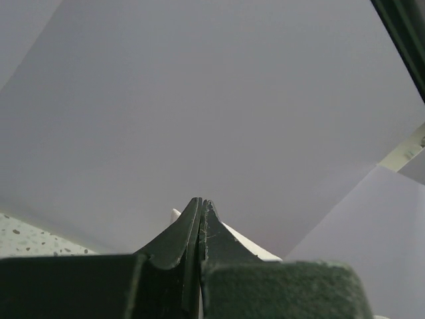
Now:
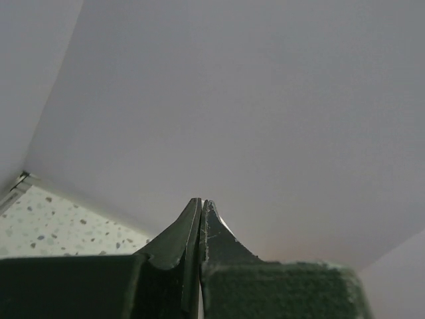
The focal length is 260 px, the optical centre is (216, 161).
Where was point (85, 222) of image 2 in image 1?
[19, 232]
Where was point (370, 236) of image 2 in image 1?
[281, 235]
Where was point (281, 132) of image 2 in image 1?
[213, 146]
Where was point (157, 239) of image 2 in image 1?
on the gripper
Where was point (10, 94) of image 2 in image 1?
out of view
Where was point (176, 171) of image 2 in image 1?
[121, 179]
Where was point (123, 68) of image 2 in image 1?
[80, 82]
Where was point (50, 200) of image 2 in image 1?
out of view
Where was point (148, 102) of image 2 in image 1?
[100, 114]
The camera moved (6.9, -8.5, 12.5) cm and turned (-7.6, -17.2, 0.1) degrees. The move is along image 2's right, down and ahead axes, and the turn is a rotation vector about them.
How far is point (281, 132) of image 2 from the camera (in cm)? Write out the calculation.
Same point in image 1: (213, 146)
Lens distortion: small
Without the rotation = (213, 146) rotated by (7.6, 17.2, -0.1) degrees = (294, 109)
Parallax in y = 109 − 132 = -23 px
Pixels from centre = 109 − 161 = -52 px
Depth = (focal length × move down − pixels from centre × move ahead) / parallax = (260 × (-8.5) − (-52) × 12.5) / (-23) = (-2210 − (-650)) / (-23) = -1560 / (-23) = 67.8 cm
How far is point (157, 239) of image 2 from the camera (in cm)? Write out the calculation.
Same point in image 1: it moves with the camera, so can't triangulate
Estimated depth ≈ 8.9 cm
